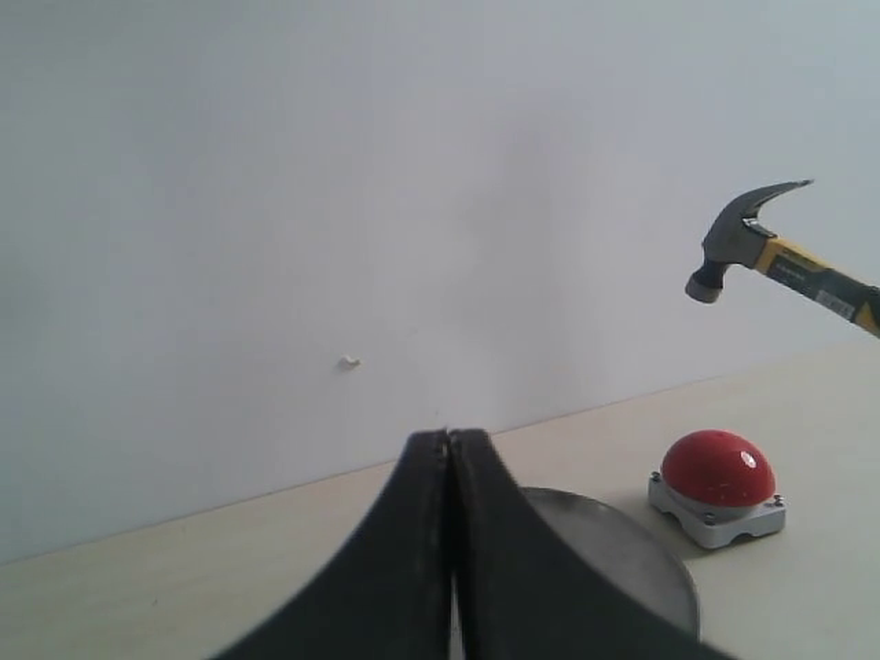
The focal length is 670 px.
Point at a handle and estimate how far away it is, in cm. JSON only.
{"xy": [784, 261], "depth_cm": 49.3}
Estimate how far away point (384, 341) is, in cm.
68.3
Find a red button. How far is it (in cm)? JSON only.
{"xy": [717, 468], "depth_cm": 56.1}
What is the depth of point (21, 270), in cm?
55.7
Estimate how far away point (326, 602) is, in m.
0.069
